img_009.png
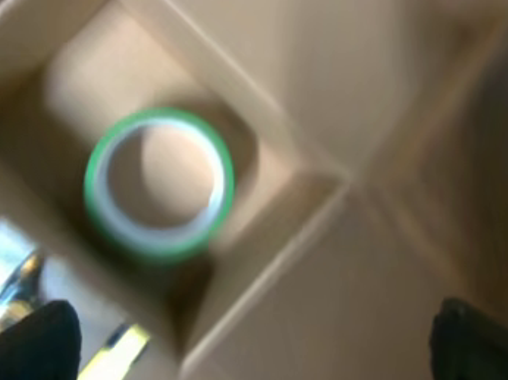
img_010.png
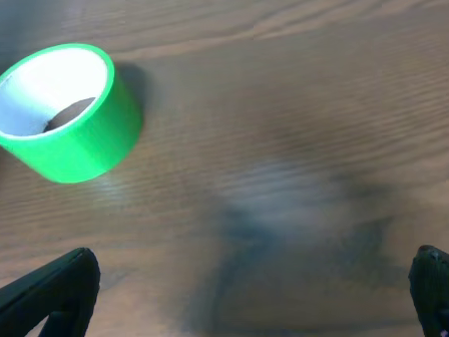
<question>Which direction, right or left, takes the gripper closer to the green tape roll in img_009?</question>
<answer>left</answer>
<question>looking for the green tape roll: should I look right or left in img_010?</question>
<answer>left</answer>
